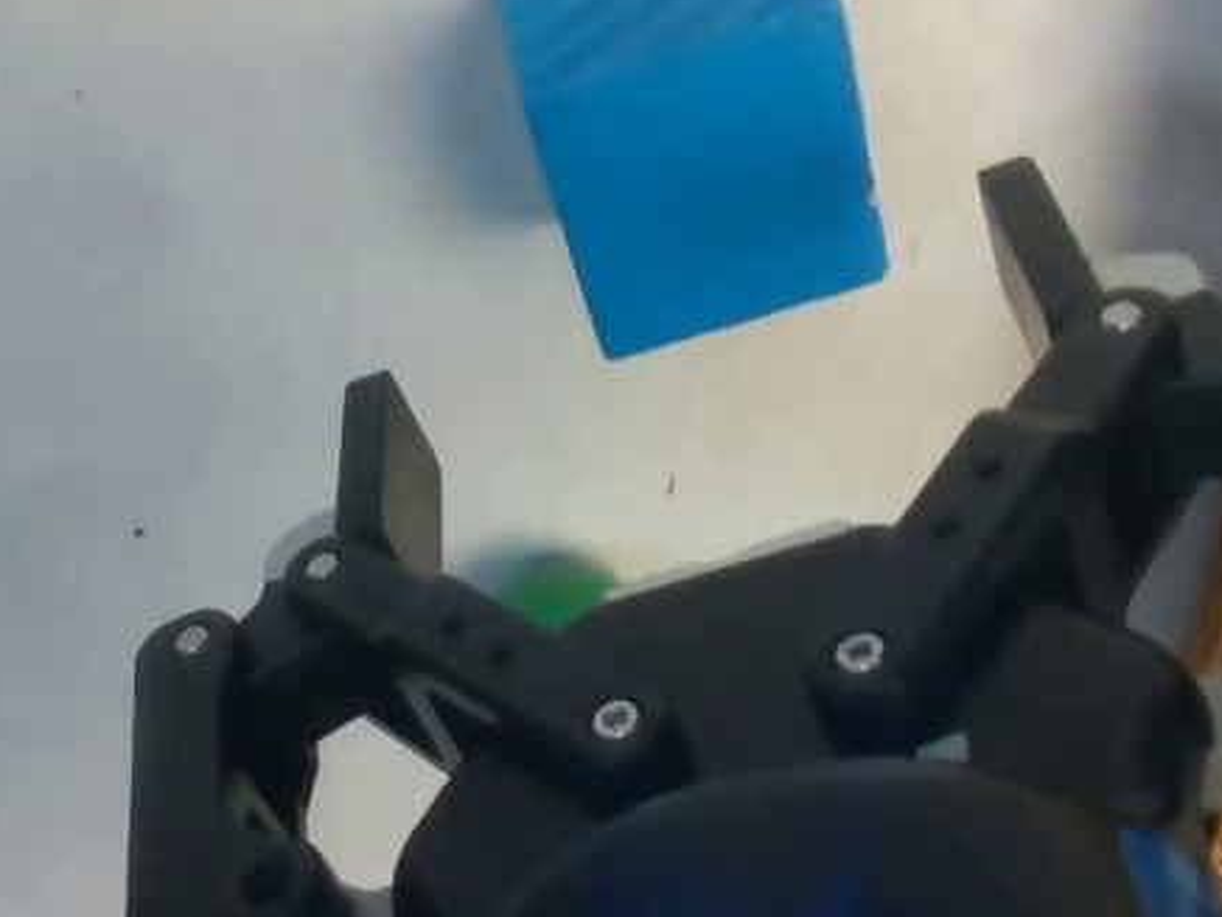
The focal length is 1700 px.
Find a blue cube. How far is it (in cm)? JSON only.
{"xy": [693, 119], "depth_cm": 25.8}
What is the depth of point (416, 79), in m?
0.30
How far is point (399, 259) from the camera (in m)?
0.33
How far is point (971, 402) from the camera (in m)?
0.35
